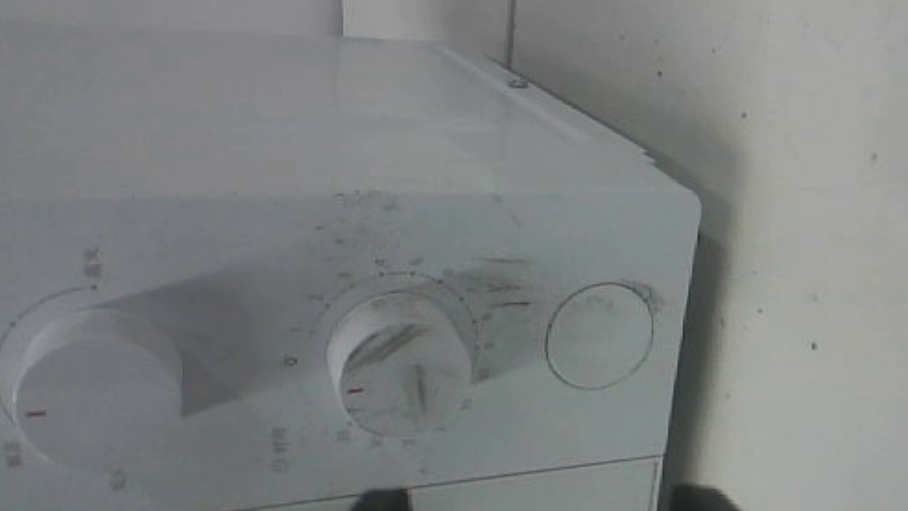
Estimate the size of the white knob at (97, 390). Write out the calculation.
Actual size ~ 3.9 cm
Endpoints: (97, 310), (97, 469)
Size in the image = 469 - 310 = 159 px
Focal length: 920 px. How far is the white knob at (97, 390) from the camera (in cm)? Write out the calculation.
Distance from the camera = focal length * actual size / size in the image = 920 * 3.9 / 159 = 22.6 cm
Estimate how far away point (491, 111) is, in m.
0.353
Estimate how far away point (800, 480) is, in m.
0.267
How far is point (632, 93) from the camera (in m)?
0.356
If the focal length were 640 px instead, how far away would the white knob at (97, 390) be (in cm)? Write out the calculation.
Distance from the camera = focal length * actual size / size in the image = 640 * 3.9 / 159 = 15.7 cm
